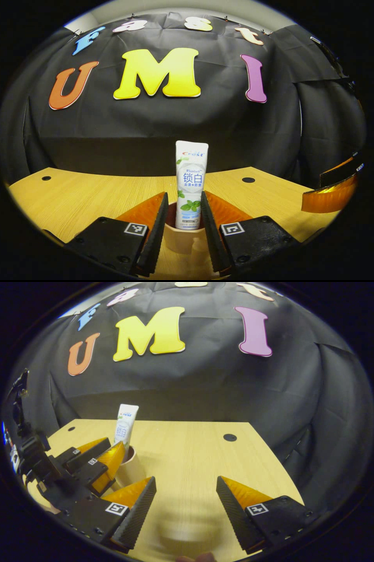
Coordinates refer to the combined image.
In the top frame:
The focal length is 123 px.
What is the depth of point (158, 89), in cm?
41.7
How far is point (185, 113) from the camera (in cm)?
42.8
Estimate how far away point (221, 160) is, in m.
0.477
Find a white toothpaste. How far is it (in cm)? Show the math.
Location: (190, 182)
Edges: (177, 185), (204, 185)
Size in pixels = 204 - 177 = 27 px
True size ≈ 2.9 cm
Distance from the camera = focal length · true size / size in pixels = 123 · 2.9 / 27 = 13.2 cm
